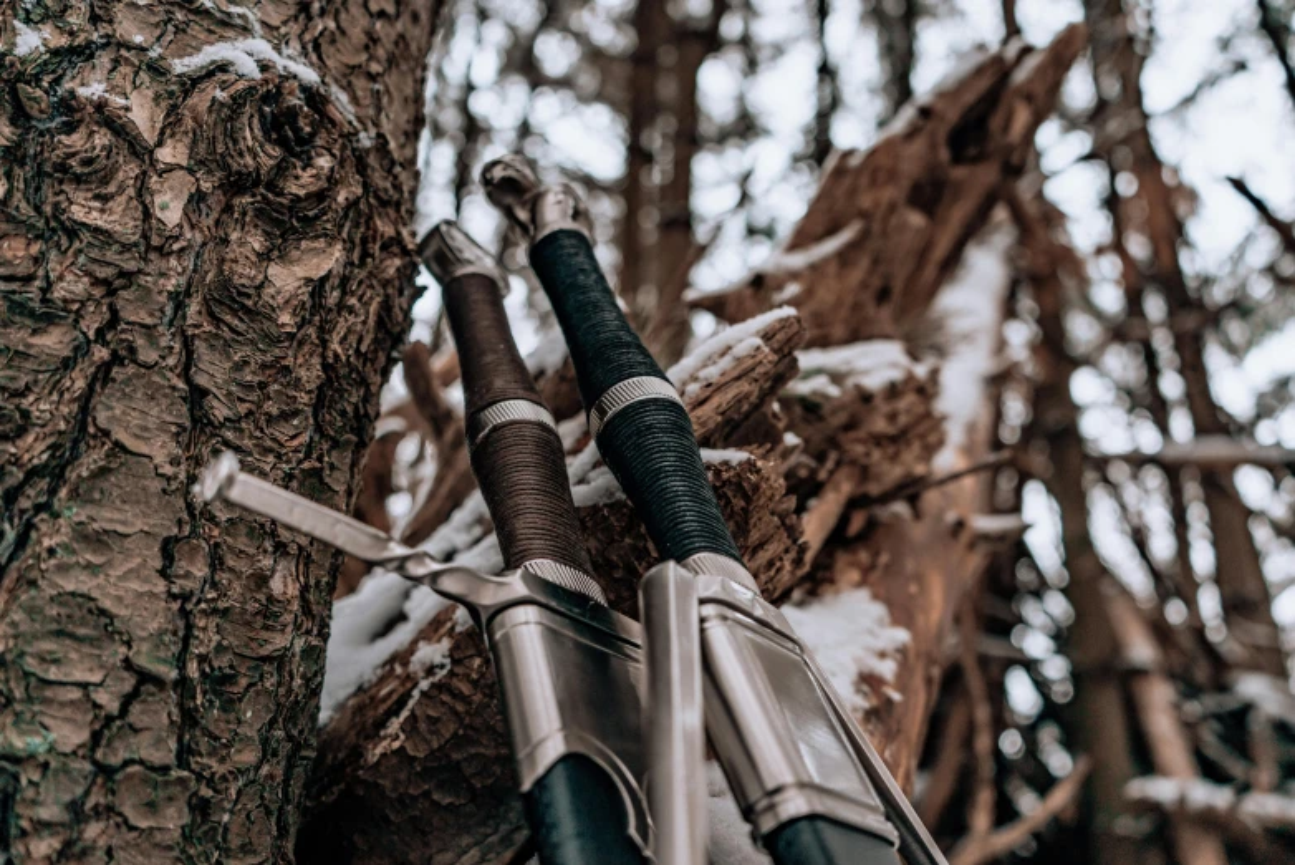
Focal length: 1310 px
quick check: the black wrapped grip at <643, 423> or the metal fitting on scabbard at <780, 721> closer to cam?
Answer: metal fitting on scabbard
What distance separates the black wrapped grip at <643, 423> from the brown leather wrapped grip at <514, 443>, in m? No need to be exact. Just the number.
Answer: 0.08
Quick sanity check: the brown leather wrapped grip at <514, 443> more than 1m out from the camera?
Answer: No
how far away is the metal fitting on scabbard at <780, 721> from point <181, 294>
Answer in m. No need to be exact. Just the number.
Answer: 0.39
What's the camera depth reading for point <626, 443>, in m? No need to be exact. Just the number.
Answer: 0.76
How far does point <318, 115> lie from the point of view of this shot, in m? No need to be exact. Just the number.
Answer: 0.78
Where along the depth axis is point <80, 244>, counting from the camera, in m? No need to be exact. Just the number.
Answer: 0.69
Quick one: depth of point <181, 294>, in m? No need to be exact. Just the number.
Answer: 0.71
